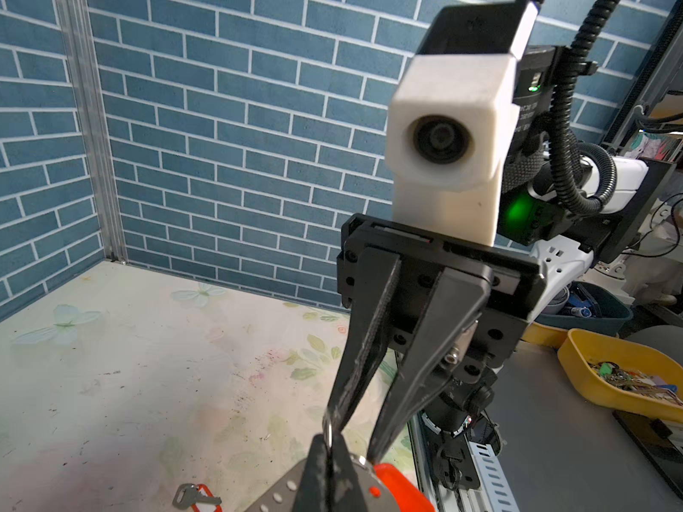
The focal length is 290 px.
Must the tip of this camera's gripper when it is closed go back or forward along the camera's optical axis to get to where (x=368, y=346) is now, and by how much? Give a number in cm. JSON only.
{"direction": "forward", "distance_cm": 3.6}

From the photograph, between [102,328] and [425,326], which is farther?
[102,328]

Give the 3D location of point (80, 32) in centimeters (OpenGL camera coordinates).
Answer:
(-48.3, 38.4, -53.7)

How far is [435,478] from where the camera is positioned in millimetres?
394

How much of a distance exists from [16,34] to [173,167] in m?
0.271

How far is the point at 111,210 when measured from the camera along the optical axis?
0.665 m

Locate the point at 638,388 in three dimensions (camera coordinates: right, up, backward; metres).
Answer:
(0.663, -0.279, -0.660)

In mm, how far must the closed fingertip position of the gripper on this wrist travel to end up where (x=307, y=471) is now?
20

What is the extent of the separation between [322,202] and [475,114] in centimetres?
58.8

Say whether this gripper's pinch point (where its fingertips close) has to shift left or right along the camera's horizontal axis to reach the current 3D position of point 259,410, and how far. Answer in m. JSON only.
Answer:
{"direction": "left", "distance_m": 0.122}

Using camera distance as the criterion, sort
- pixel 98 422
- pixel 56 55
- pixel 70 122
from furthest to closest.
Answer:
1. pixel 70 122
2. pixel 56 55
3. pixel 98 422

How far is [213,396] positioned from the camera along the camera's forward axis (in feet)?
1.402

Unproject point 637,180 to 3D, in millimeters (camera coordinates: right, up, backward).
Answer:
(295, 69, -312)

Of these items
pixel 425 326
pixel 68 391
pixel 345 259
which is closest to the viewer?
pixel 425 326

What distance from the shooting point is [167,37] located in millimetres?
549

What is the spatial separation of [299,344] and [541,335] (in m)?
0.610

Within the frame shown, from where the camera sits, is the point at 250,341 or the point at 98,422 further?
the point at 250,341

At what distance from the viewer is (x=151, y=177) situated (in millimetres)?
652

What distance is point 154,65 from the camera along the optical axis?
1.863ft

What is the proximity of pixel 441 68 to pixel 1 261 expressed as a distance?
0.722 meters

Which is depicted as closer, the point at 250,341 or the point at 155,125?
the point at 250,341

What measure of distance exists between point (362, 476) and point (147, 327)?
578mm

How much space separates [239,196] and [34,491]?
1.778 ft

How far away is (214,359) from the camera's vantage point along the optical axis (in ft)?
1.602

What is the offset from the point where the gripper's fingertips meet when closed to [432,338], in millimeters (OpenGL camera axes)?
(43, 26, -27)

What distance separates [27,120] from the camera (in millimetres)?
486

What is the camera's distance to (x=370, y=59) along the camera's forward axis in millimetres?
552
